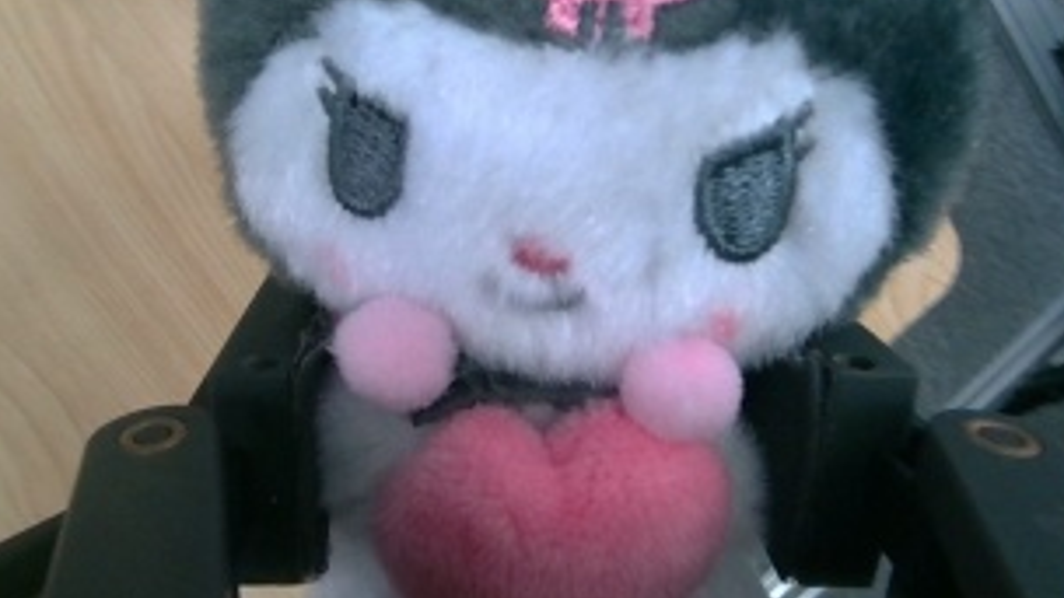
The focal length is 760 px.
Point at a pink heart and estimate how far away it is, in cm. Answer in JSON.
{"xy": [547, 533], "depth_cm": 6.7}
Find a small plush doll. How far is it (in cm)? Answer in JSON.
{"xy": [589, 54], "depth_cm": 6.2}
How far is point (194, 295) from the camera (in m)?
0.304
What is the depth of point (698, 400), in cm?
7.0
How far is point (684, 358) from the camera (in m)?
0.070
